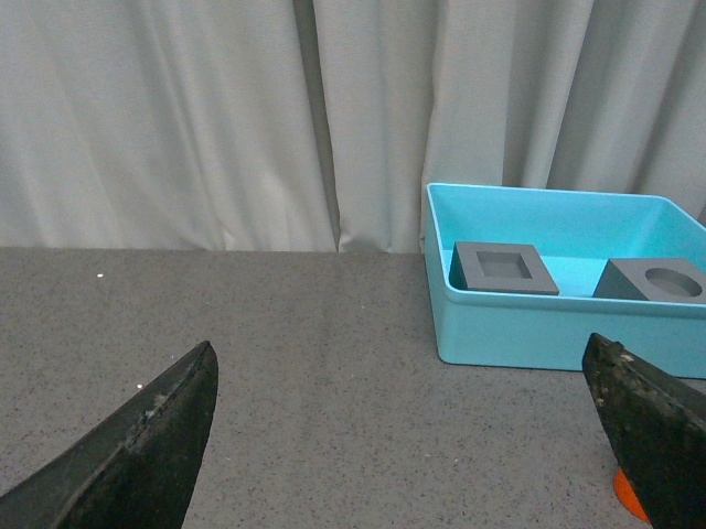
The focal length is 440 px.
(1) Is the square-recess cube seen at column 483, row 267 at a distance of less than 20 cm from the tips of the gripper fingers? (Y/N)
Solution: N.
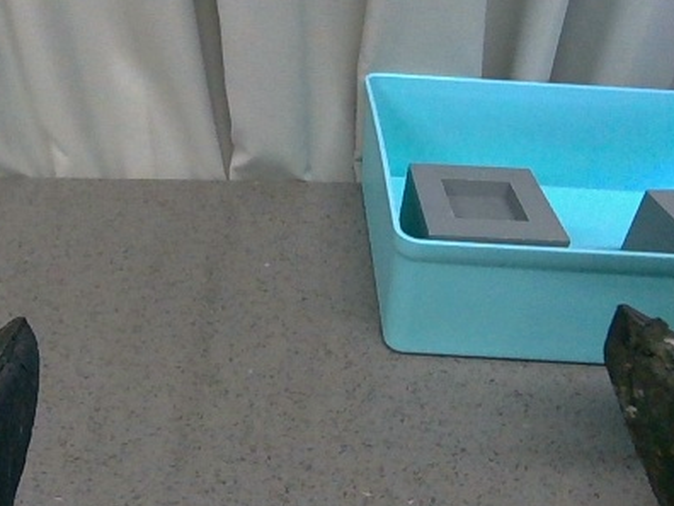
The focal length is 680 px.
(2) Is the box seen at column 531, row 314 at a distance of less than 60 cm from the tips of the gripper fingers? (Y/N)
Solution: Y.
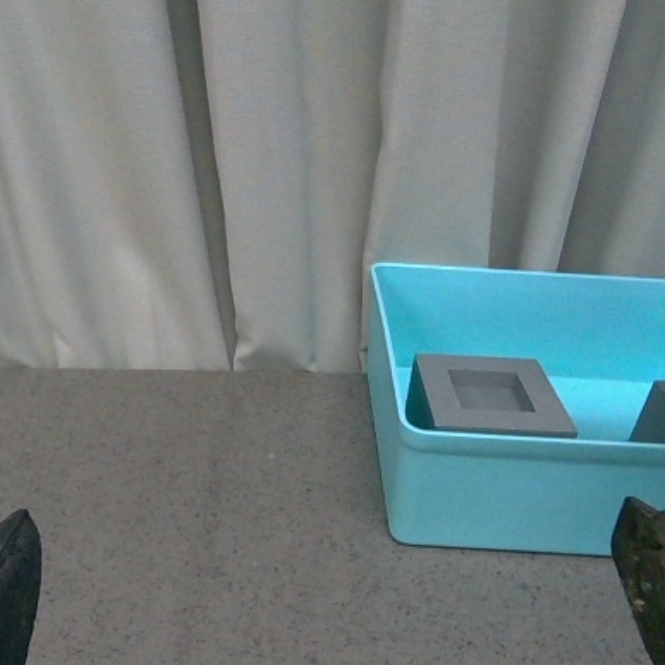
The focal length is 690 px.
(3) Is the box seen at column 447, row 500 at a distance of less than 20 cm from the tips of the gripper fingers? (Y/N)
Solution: N.
